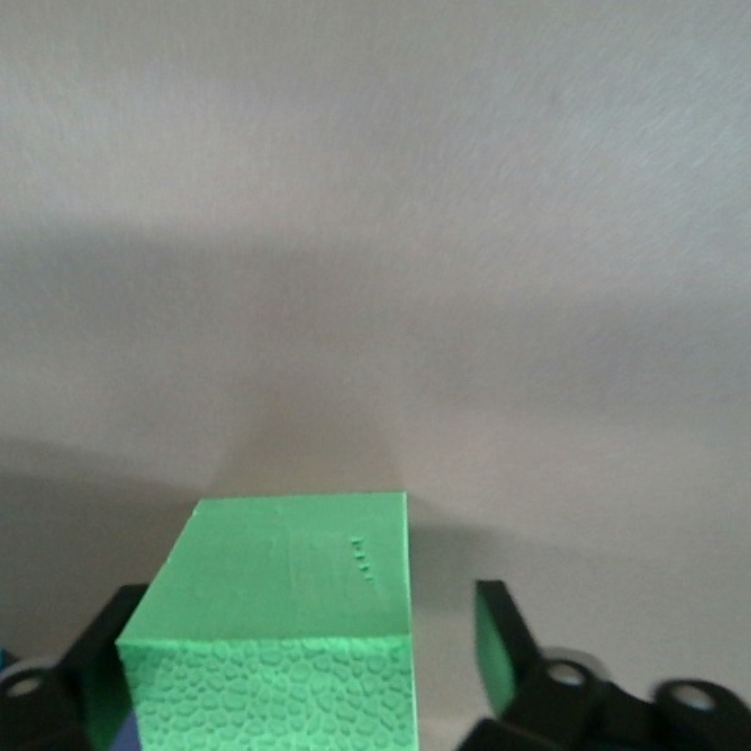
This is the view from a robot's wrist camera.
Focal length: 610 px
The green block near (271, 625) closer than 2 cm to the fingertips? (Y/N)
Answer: N
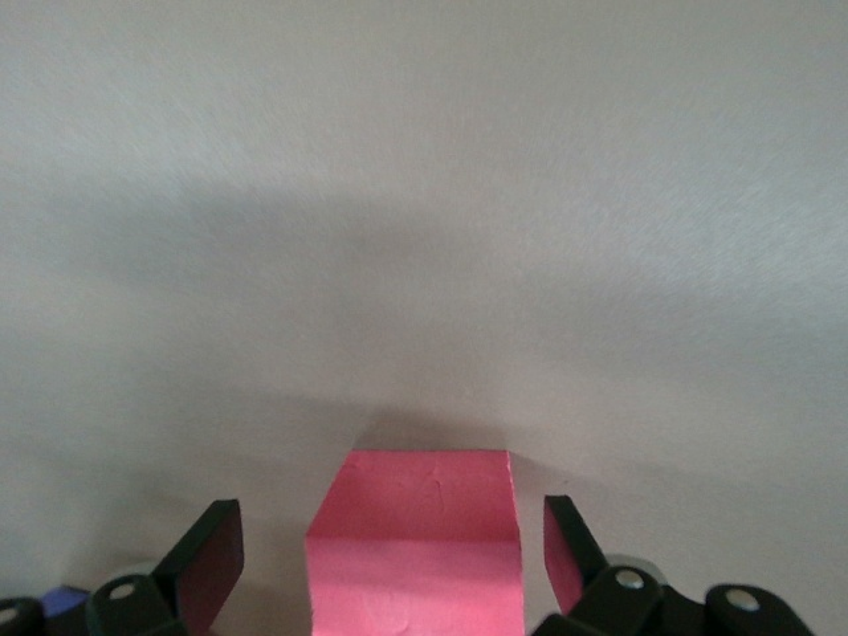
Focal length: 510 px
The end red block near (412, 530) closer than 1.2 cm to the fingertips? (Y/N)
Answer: N
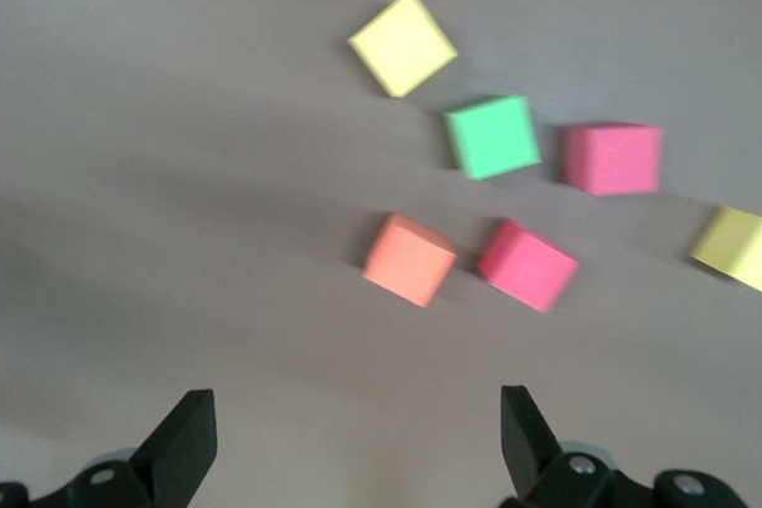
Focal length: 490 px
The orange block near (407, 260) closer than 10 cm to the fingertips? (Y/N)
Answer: N
